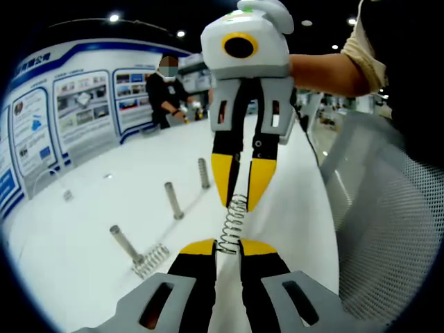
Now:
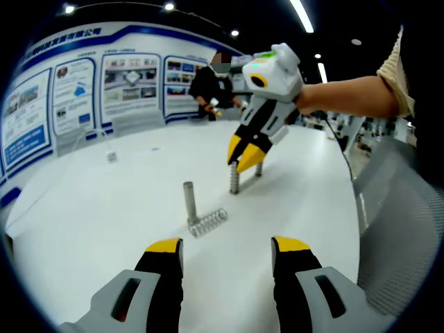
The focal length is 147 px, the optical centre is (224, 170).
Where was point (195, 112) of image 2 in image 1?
[149, 122]
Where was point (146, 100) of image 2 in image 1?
[100, 120]
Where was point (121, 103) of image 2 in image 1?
[76, 129]
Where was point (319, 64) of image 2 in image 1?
hidden
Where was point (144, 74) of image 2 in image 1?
[95, 93]
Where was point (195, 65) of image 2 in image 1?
[144, 74]
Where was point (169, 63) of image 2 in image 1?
[118, 77]
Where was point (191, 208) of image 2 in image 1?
[130, 250]
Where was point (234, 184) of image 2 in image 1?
[174, 208]
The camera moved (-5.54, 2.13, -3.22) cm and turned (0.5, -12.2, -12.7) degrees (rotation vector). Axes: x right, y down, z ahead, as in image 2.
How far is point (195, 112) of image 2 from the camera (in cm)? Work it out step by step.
Match in image 1: (149, 122)
Lens distortion: too large to triangulate
Depth ≈ 252.9 cm
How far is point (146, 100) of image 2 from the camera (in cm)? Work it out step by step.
Match in image 1: (100, 120)
Lens distortion: too large to triangulate
Depth ≈ 177.7 cm
